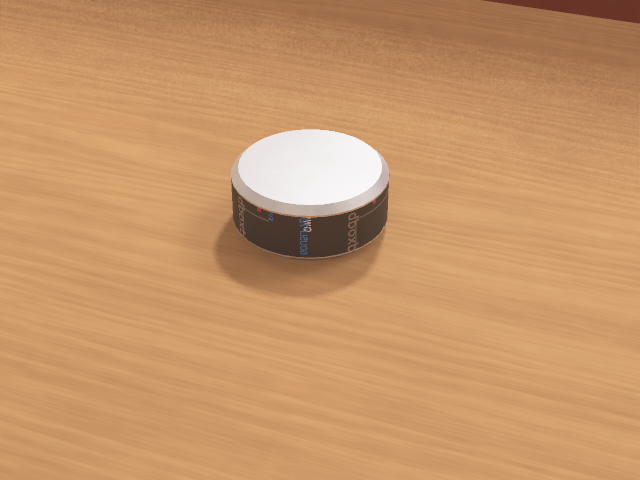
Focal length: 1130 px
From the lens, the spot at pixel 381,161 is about 0.61 m away.
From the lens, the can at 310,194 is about 0.58 m away.
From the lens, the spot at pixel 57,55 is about 0.79 m away.
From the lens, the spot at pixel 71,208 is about 0.63 m away.
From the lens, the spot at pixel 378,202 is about 0.59 m away.
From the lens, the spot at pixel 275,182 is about 0.59 m away.
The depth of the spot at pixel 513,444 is 0.48 m.
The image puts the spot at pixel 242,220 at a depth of 0.60 m.
